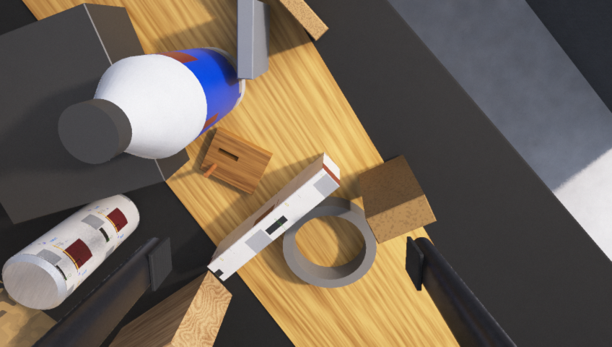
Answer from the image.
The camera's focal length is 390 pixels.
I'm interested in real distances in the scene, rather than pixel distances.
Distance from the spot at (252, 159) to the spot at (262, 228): 7.0 cm
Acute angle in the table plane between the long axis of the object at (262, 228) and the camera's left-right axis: 43°
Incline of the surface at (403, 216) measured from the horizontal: 0°
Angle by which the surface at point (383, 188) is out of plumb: 0°
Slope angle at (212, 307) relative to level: 90°
